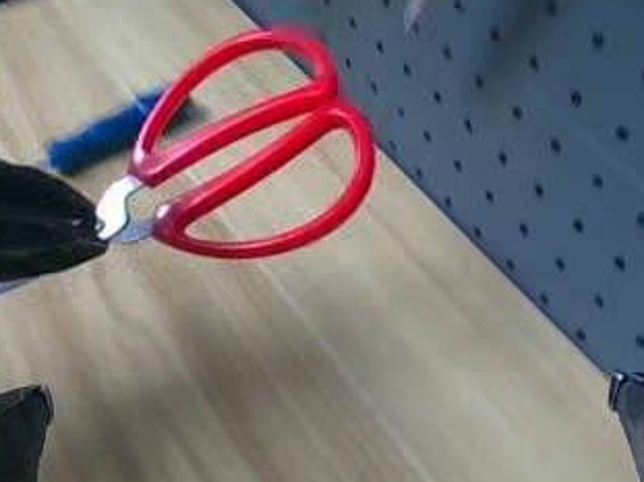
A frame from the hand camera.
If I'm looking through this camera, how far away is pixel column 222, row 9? about 0.534 meters
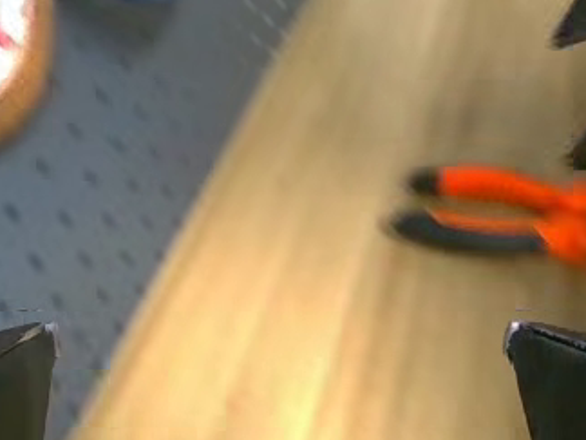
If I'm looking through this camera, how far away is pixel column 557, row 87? about 0.432 meters
